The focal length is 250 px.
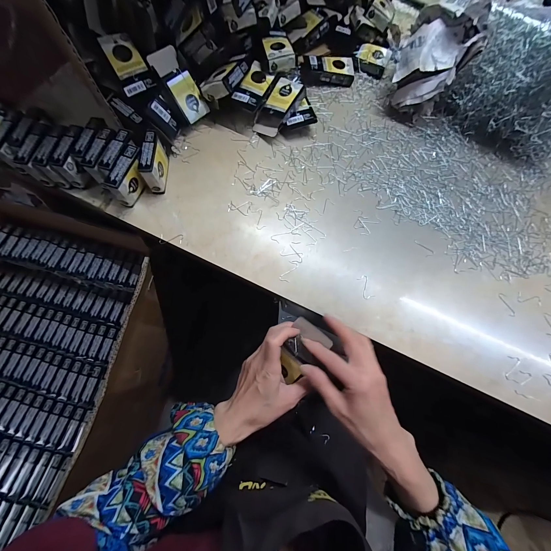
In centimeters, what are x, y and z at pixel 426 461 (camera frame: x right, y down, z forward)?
(36.5, 44.7, 60.1)

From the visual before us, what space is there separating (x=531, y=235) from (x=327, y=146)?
0.371 metres

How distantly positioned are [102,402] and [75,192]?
328mm

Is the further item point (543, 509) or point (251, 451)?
point (543, 509)

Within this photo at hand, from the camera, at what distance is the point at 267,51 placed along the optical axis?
0.421 m

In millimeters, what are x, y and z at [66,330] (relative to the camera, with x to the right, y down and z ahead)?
(-419, 110, 498)

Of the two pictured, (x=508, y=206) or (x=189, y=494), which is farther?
(x=508, y=206)

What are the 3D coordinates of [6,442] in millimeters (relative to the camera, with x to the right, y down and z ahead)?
(-469, 292, 435)

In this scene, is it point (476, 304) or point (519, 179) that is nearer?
point (476, 304)

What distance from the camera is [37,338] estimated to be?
1.629 ft

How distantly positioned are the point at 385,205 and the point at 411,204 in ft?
0.148

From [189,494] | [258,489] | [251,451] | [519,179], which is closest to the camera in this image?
[189,494]

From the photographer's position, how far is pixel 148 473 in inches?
10.69

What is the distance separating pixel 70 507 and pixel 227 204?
0.407 meters

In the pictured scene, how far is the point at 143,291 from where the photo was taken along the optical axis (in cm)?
42.3

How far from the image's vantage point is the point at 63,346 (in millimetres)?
490

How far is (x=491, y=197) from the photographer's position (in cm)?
43.3

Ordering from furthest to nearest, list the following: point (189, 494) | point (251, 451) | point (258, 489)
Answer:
1. point (251, 451)
2. point (258, 489)
3. point (189, 494)

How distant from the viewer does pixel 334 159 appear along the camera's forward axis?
444 millimetres

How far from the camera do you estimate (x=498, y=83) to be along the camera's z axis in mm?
415

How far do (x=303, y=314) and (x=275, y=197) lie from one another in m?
0.198

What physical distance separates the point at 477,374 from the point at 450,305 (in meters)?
0.098

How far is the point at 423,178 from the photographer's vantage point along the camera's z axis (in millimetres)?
439
